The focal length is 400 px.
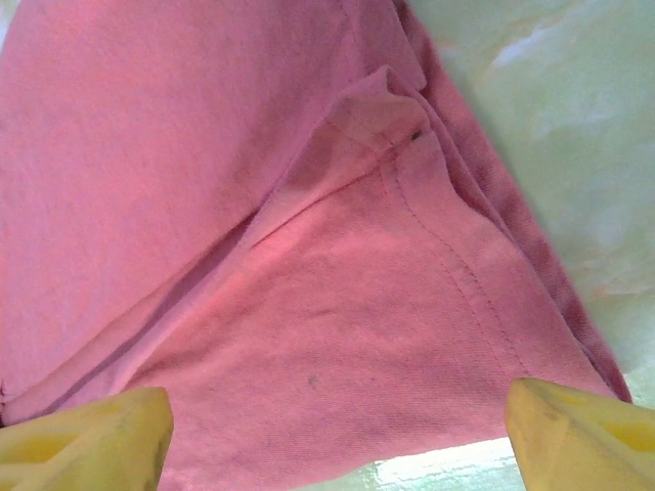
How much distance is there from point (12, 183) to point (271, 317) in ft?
0.645

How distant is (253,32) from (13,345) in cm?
28.9

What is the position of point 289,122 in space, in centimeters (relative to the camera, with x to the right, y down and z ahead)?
(-1.5, -4.4, 14.3)

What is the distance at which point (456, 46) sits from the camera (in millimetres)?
112

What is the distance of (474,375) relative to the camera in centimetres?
12.9

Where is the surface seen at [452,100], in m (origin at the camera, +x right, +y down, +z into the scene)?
(0.036, -0.042, 0.116)

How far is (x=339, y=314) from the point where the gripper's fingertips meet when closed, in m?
0.058

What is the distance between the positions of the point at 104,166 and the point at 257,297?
0.106 m

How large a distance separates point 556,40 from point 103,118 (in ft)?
0.617

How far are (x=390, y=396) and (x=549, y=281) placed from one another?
0.069 metres

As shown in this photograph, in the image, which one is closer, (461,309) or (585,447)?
(585,447)

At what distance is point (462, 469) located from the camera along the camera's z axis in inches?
5.47

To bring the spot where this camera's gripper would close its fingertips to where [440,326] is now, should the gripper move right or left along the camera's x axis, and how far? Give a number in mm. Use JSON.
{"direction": "right", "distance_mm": 35}

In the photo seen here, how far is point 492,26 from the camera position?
0.352 ft

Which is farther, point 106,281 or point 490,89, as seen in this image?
point 106,281

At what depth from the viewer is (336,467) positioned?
0.537ft

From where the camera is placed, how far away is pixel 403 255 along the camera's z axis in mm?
133

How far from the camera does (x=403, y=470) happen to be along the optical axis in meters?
0.151

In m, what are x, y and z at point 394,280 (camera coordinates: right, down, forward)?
(0.022, 0.012, 0.137)

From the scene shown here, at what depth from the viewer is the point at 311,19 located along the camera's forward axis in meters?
0.131

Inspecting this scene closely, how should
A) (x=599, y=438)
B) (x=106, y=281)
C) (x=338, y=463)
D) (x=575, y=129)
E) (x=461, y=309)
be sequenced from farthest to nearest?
(x=106, y=281) > (x=338, y=463) > (x=461, y=309) > (x=575, y=129) > (x=599, y=438)

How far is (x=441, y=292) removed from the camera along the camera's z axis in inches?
5.12

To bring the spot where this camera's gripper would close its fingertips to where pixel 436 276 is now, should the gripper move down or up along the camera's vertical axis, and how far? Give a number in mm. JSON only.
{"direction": "up", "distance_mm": 26}

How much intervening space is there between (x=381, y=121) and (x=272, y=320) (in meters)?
0.091

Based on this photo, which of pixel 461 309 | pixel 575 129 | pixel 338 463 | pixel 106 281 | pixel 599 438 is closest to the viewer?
pixel 599 438

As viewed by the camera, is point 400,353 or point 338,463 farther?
point 338,463

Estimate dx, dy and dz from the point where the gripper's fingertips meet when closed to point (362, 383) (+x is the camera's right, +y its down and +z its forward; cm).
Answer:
(1.0, 1.5, 5.8)
